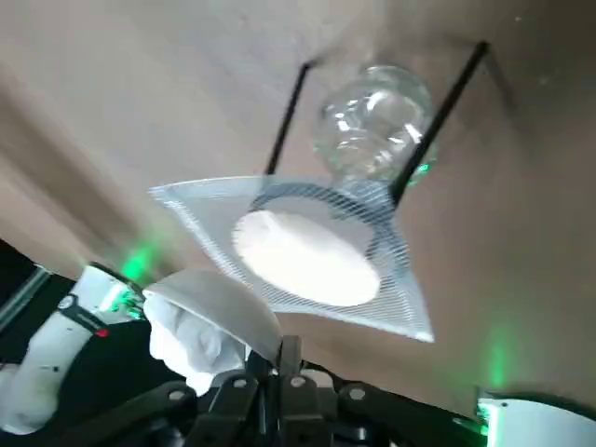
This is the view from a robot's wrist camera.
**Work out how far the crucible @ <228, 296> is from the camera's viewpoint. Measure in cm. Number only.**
14.2

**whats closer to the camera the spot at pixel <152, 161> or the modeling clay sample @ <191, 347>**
modeling clay sample @ <191, 347>

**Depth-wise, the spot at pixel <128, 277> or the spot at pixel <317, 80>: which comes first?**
spot at pixel <317, 80>

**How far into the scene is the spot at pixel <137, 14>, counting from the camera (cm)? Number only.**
27.0

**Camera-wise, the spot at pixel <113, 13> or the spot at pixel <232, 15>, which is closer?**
spot at pixel <232, 15>

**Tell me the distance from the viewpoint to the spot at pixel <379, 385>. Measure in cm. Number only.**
76.9

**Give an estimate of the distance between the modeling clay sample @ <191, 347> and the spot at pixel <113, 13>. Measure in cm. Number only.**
27.4

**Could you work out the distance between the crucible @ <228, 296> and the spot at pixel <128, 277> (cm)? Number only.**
91.1

